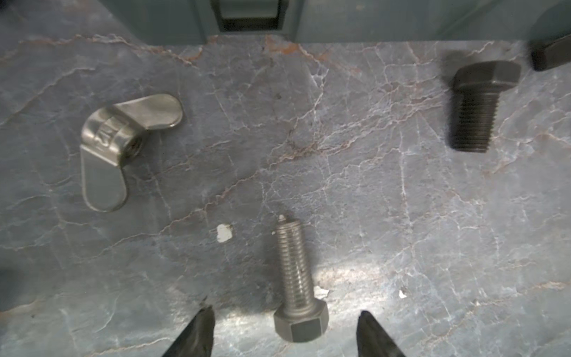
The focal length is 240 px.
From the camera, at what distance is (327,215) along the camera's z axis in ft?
0.414

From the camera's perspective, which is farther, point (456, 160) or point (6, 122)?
point (456, 160)

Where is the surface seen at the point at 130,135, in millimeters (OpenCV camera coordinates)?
(-65, -16, 99)

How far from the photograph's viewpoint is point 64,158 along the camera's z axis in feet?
0.355

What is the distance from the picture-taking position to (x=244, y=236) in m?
0.121

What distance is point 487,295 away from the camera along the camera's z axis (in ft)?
0.464

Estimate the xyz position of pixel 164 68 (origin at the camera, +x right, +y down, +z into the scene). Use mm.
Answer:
(-57, -48, 113)

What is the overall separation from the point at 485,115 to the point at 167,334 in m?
0.190

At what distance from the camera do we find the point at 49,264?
4.28 inches

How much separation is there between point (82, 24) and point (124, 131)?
2.10 inches

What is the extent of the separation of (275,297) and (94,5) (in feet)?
0.512

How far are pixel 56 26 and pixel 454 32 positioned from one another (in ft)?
0.609

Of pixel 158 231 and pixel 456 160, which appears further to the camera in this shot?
pixel 456 160

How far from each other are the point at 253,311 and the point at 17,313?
0.109 metres

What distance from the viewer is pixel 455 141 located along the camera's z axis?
13.0cm

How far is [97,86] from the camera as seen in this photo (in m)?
0.109

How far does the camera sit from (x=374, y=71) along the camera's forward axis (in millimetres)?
127

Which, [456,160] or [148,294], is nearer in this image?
[148,294]

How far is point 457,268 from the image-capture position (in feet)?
0.452

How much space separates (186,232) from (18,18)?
113 mm

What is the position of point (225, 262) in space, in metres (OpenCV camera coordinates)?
(-0.031, 0.040, 0.120)
